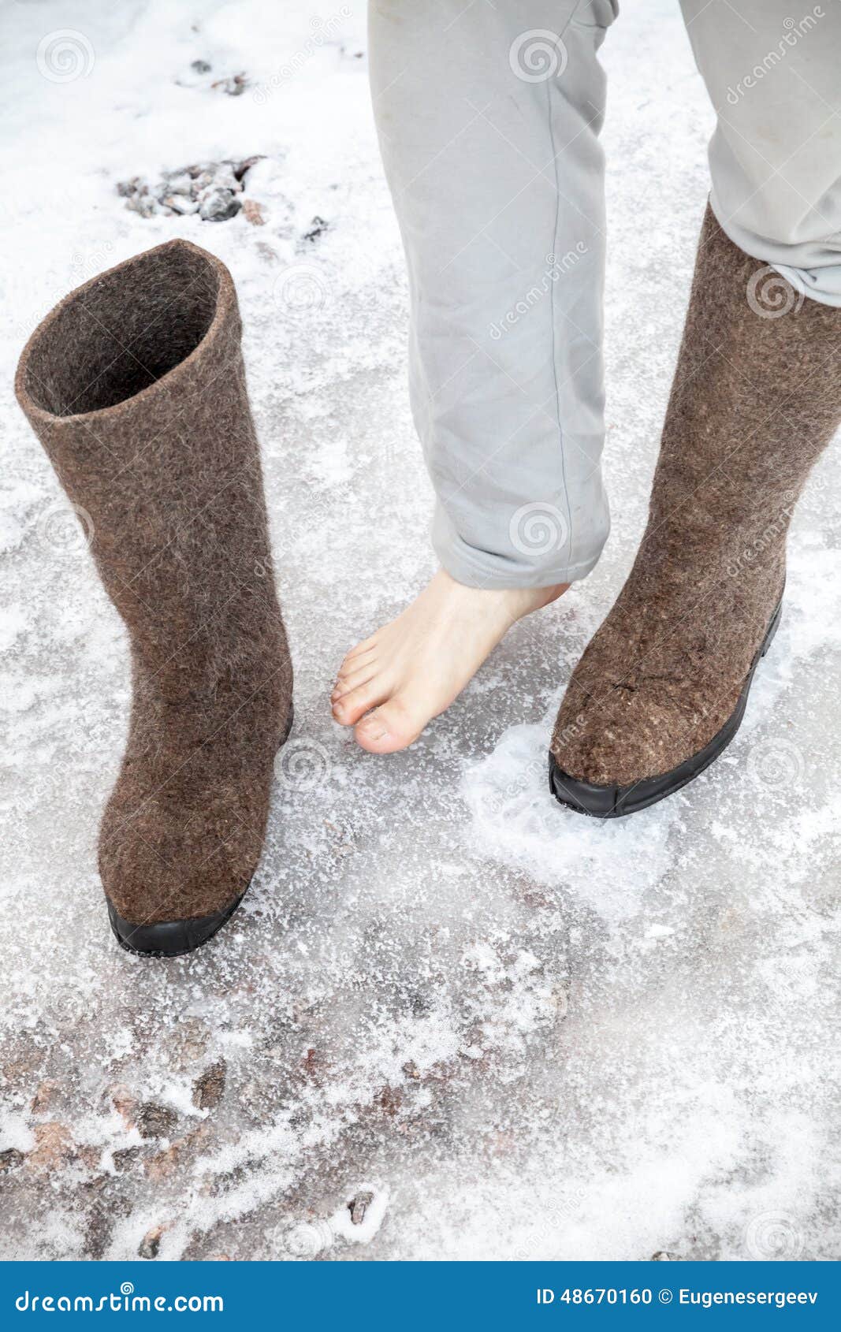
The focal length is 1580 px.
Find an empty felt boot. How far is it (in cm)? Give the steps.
Position in the image: (171, 577)
Edges: (139, 258), (202, 939)
Size in the image = √((202 − 139)² + (939 − 258)²) = 684 px
True size ≈ 36.1 cm
Depth = focal length × true size ÷ size in the image = 1580 × 36.1 ÷ 684 = 83.4 cm
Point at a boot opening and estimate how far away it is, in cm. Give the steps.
Position in the image: (124, 332)
Edges: (34, 401), (212, 264)
Size in the image = √((212 − 34)² + (401 − 264)²) = 225 px
True size ≈ 11.6 cm
Depth = focal length × true size ÷ size in the image = 1580 × 11.6 ÷ 225 = 81.5 cm
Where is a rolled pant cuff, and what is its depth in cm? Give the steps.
Position in the image: (505, 569)
Edges: (441, 563), (586, 577)
Size in the image = √((586 − 441)² + (577 − 563)²) = 146 px
True size ≈ 8.6 cm
Depth = focal length × true size ÷ size in the image = 1580 × 8.6 ÷ 146 = 93.1 cm
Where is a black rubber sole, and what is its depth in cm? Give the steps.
Position in the image: (175, 930)
Edges: (143, 957), (292, 708)
Size in the image = √((292 − 143)² + (957 − 708)²) = 290 px
True size ≈ 16.5 cm
Depth = focal length × true size ÷ size in the image = 1580 × 16.5 ÷ 290 = 89.9 cm
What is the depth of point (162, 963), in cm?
91.0
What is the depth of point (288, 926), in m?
0.925
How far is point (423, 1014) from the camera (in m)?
0.888
